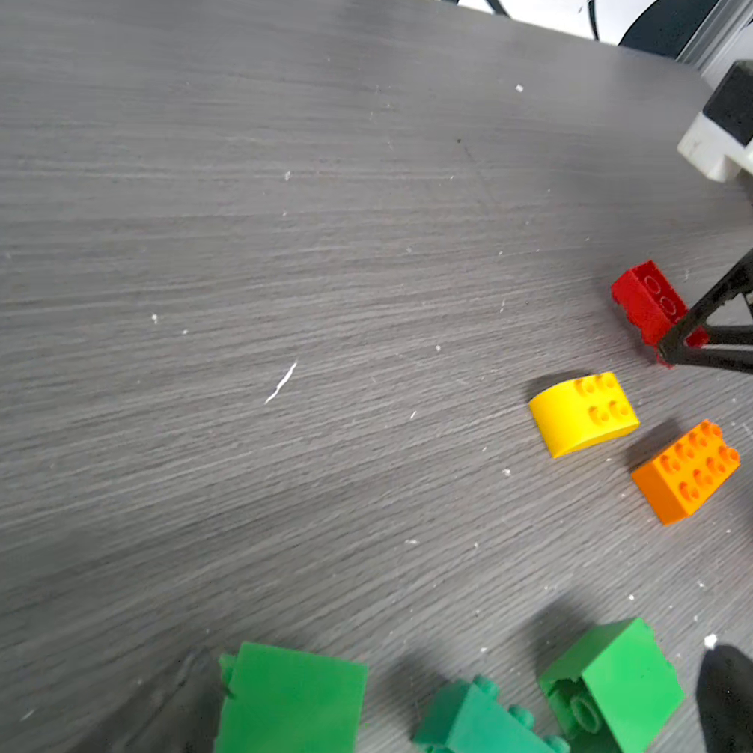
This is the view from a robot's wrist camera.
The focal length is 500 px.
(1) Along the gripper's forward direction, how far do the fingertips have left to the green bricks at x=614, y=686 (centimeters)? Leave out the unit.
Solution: 5.8
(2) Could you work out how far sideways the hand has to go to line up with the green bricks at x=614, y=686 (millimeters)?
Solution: right by 61
